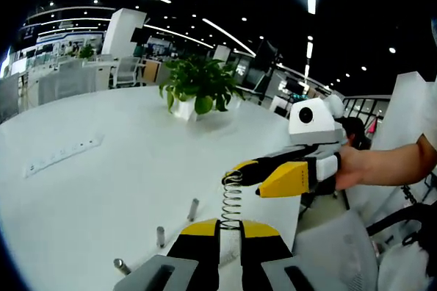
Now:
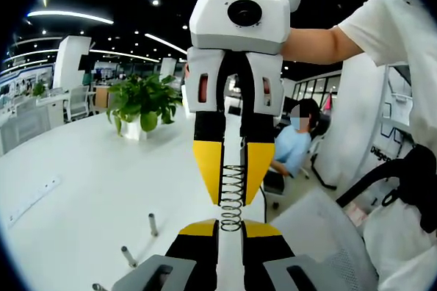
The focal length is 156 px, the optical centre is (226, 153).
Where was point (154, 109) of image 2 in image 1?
[211, 94]
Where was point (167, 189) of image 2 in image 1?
[211, 176]
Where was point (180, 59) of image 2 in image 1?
[234, 50]
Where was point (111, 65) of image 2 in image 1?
[164, 43]
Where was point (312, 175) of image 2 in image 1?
[340, 196]
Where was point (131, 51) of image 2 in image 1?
[186, 33]
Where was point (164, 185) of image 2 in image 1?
[209, 171]
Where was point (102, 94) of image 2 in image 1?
[151, 68]
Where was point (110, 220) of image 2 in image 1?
[147, 194]
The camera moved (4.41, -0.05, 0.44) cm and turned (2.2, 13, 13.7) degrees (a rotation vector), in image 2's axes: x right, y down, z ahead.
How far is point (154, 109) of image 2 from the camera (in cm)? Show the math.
Match in image 1: (211, 94)
Lens distortion: too large to triangulate
Depth ≈ 55.3 cm
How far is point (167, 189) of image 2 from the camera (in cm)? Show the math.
Match in image 1: (211, 176)
Lens distortion: too large to triangulate
Depth ≈ 38.8 cm
